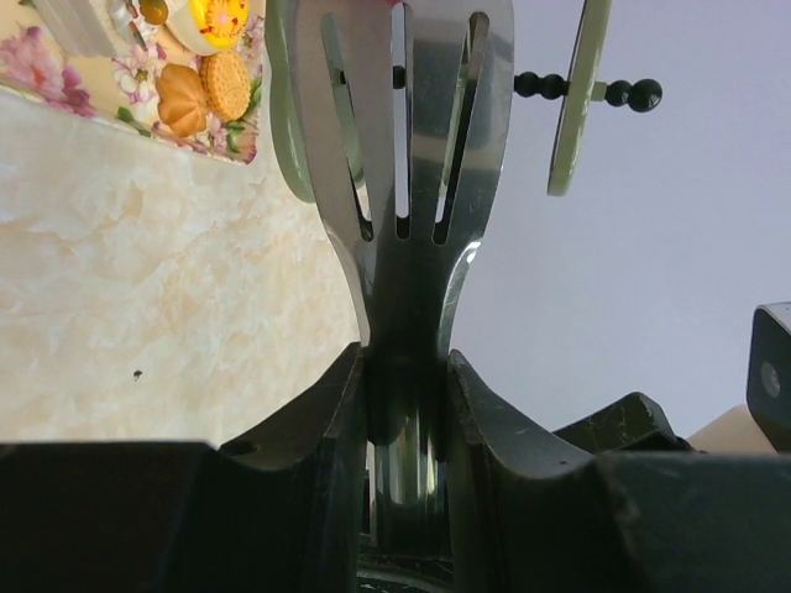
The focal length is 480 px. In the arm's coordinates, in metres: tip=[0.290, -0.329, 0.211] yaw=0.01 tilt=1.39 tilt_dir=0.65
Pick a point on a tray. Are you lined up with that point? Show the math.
Tray: pixel (108, 92)
Spot straight below the gripper: left of the image
Offset right in the image ≈ 0.094 m
Offset up in the image ≈ 0.102 m
Image right, in the arm's axes = (cos(yaw), sin(yaw)) = (cos(0.01), sin(0.01)) = (1.000, 0.010)
Image up, in the arm's axes = (-sin(yaw), cos(yaw)) = (-0.010, 1.000)
Move = offset right * image right + offset up * image up = 0.094 * (1.000, 0.010) + 0.102 * (-0.010, 1.000) = (0.093, 0.103) m
Target = tip + move = (0.290, -0.329) + (0.093, 0.103) = (0.383, -0.226) m
Distance to move = sqrt(0.093^2 + 0.103^2) = 0.139 m
Lined up (within 0.02 m)? 0.139 >= 0.02, so no
